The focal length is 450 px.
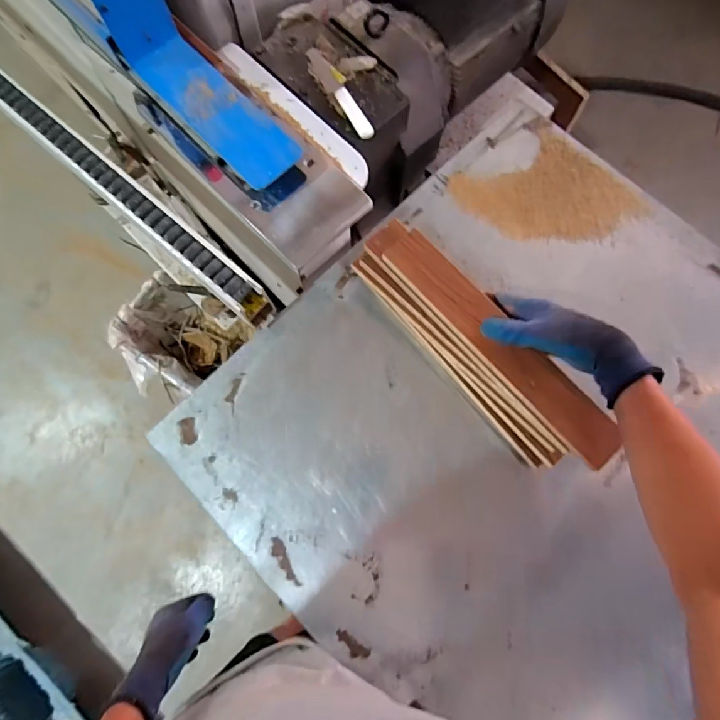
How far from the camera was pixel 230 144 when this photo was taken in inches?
22.21

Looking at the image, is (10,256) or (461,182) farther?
(10,256)

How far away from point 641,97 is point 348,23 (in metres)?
1.746

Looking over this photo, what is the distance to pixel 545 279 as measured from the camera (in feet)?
2.223

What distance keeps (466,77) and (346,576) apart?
2.689 feet

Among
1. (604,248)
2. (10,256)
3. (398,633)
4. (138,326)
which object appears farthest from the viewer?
(10,256)

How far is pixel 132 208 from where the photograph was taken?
1.888 feet

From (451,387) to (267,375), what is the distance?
26.2cm

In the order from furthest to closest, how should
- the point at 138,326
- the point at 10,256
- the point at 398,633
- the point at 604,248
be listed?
the point at 10,256 > the point at 138,326 > the point at 604,248 > the point at 398,633

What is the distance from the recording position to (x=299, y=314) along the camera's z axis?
655 millimetres

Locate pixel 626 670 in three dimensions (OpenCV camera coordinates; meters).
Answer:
(0.316, 0.368, 0.553)

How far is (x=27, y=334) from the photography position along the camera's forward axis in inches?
63.48

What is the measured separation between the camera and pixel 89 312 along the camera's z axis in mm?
1599

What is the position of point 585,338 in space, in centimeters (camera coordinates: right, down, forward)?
(23.2, -2.3, 46.0)

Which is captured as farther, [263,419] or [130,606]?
[130,606]

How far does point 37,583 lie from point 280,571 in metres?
1.119

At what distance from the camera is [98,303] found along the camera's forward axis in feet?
5.243

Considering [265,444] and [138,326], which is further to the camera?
[138,326]

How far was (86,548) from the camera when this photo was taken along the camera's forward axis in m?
1.344

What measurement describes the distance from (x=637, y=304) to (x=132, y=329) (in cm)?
122.5

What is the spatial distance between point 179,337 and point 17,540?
2.401ft

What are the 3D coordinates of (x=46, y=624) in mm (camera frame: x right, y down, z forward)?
(-832, 700, 1236)

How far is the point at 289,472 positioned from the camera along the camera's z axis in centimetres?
61.3
